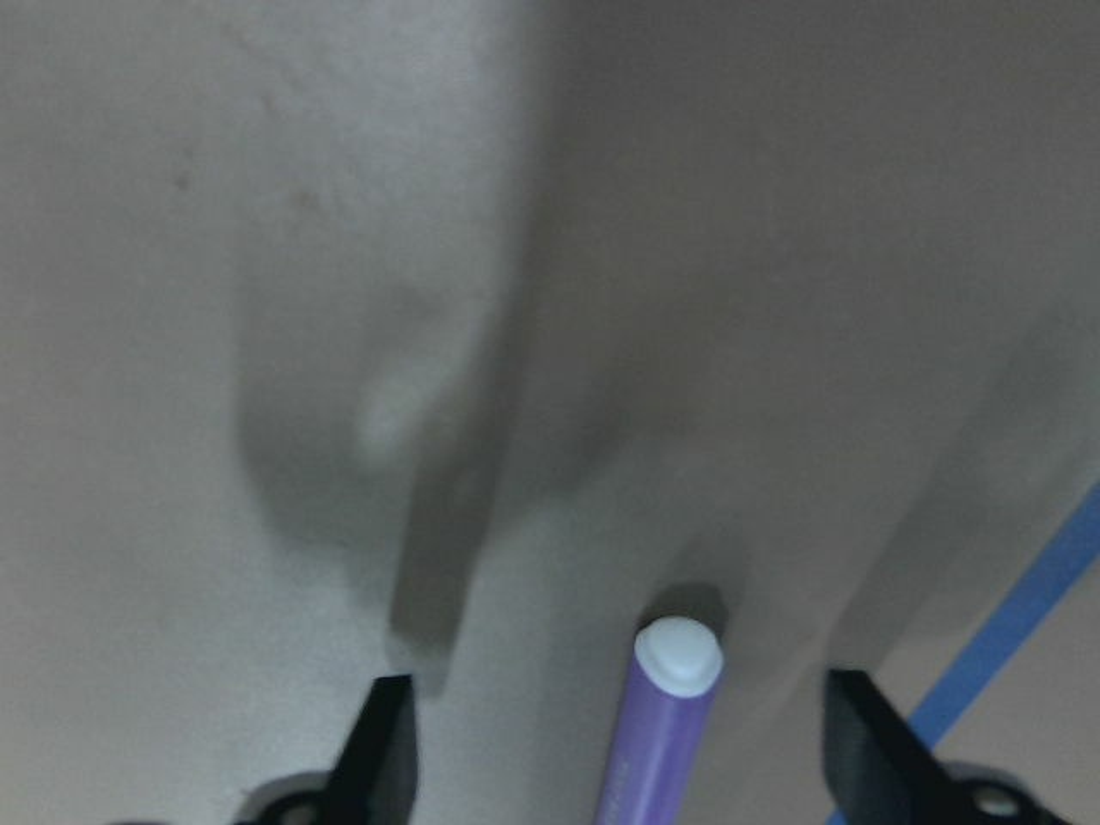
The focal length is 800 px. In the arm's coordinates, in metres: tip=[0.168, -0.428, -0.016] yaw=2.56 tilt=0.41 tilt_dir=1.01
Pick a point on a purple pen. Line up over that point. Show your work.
Purple pen: pixel (674, 674)
Where the gripper would land: (616, 701)
Offset right in the image ≈ 0.008 m
Offset up in the image ≈ 0.024 m
Image right, in the arm's axes = (cos(yaw), sin(yaw)) = (cos(2.56), sin(2.56)) = (-0.836, 0.549)
Image up, in the arm's axes = (-sin(yaw), cos(yaw)) = (-0.549, -0.836)
Move = offset right · image right + offset up · image up = 0.008 · (-0.836, 0.549) + 0.024 · (-0.549, -0.836) = (-0.020, -0.016) m
Goal = tip + move = (0.168, -0.428) + (-0.020, -0.016) = (0.148, -0.444) m
Length of the move = √((-0.020)² + (-0.016)²) = 0.026 m
Lined up before moving (within 0.02 m)? 0.026 ≥ 0.02, so no
